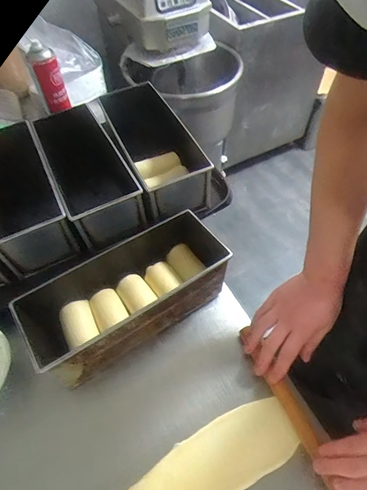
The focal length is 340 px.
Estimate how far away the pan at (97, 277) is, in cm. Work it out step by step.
Edge pixels: (29, 357), (229, 250)
Real size: about 38.6 cm
Size in pixels = sqrt((229 - 29)^2 + (357 - 250)^2) = 227 px
Distance = focal length * real size / size in pixels = 340 * 38.6 / 227 = 57.8 cm
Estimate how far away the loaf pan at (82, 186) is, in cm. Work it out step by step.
Edge pixels: (64, 111), (123, 240)
Real size: about 27.6 cm
Size in pixels = sqrt((123 - 64)^2 + (240 - 111)^2) = 142 px
Distance = focal length * real size / size in pixels = 340 * 27.6 / 142 = 66.1 cm
